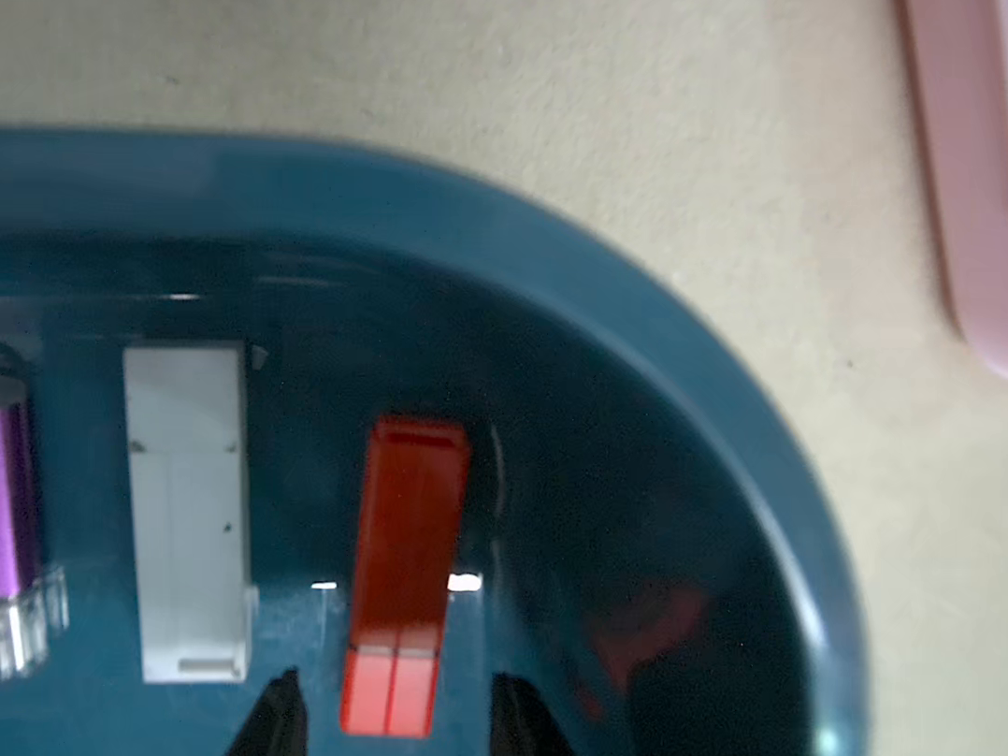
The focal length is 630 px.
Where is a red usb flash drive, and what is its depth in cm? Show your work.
Location: (409, 530)
Edge pixels: (383, 736), (423, 419)
Size in the image = sqrt((423 - 383)**2 + (736 - 419)**2) = 320 px
Real size ~ 5.3 cm
Distance from the camera = focal length * real size / size in the image = 630 * 5.3 / 320 = 10.4 cm
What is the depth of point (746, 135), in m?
0.10
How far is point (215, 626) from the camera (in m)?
0.10
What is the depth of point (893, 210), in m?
0.10
